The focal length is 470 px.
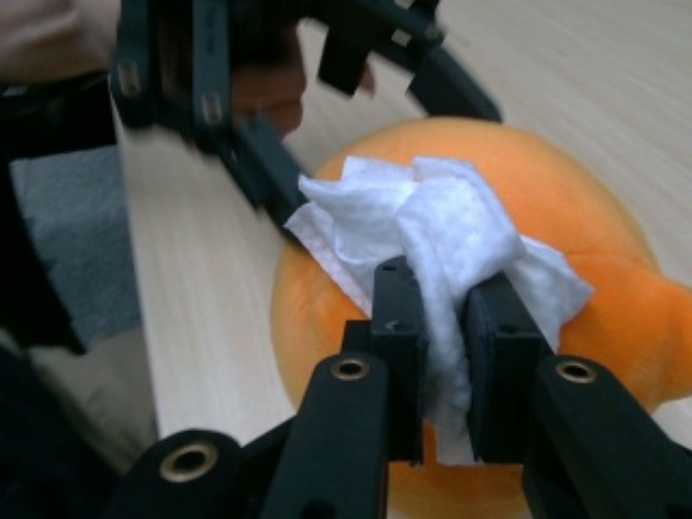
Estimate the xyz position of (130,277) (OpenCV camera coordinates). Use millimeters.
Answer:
(-525, 45, 1206)

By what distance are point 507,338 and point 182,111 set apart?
0.118m

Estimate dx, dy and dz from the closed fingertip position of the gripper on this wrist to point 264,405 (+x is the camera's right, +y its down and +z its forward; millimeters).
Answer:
(-53, 56, 95)

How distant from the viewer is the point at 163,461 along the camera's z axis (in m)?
0.058

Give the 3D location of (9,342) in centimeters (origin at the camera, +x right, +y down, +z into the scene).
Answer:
(-23.9, 6.0, 35.8)

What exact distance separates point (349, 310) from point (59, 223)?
1509 millimetres

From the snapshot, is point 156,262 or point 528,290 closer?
point 528,290

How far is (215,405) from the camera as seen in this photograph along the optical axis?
0.688 feet

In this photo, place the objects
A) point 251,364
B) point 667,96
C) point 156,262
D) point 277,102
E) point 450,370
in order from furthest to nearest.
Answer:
1. point 667,96
2. point 156,262
3. point 251,364
4. point 277,102
5. point 450,370

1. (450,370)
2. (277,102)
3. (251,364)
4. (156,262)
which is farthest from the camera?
(156,262)

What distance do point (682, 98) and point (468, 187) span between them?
31.5 centimetres

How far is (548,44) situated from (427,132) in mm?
314

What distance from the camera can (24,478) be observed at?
0.232m

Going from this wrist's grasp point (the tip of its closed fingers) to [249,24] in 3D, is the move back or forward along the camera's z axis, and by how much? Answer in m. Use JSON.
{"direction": "forward", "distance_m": 0.059}

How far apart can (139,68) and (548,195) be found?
0.117 metres

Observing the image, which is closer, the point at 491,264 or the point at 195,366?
the point at 491,264

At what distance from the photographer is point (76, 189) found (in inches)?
58.15

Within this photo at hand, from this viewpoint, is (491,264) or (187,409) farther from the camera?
(187,409)

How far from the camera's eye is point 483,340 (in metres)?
0.075

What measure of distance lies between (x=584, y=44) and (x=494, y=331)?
39.5 cm

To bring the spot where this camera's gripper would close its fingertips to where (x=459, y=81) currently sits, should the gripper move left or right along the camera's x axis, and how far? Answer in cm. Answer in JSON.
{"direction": "right", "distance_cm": 2.1}

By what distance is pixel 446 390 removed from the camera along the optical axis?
83 millimetres

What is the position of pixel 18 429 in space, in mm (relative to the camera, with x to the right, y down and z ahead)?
(-168, 88, 258)

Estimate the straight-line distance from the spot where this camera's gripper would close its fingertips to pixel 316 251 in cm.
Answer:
2.7

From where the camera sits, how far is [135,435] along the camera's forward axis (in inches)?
11.60

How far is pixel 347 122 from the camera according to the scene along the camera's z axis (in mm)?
339

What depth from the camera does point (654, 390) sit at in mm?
95
